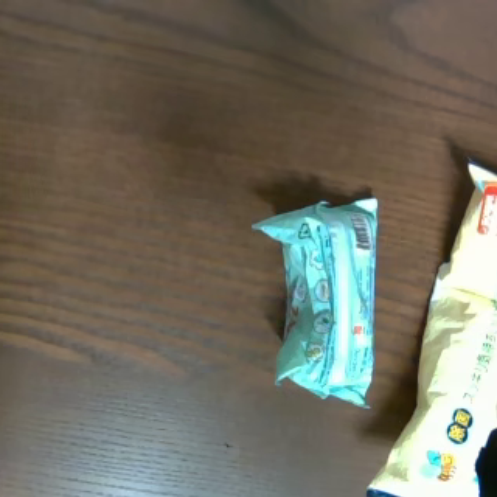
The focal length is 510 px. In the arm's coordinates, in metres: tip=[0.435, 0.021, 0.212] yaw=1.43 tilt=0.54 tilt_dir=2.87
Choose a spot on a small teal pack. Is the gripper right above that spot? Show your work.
Small teal pack: at (325, 233)
Going straight down, the gripper lands at: (201, 363)
Gap right in the picture ~ 0.067 m
Gap up in the picture ~ 0.075 m
Picture right, in the arm's axes = (cos(yaw), sin(yaw)) = (cos(1.43), sin(1.43)) = (0.140, 0.990)
Picture up, in the arm's axes = (-sin(yaw), cos(yaw)) = (-0.990, 0.140)
Move = gap right * picture right + gap up * picture up = 0.067 * (0.140, 0.990) + 0.075 * (-0.990, 0.140) = (-0.065, 0.077) m
Target = tip + move = (0.435, 0.021) + (-0.065, 0.077) = (0.370, 0.098) m
Length of the move = sqrt((-0.065)**2 + 0.077**2) = 0.101 m
Lined up (within 0.02 m)? 0.101 >= 0.02, so no
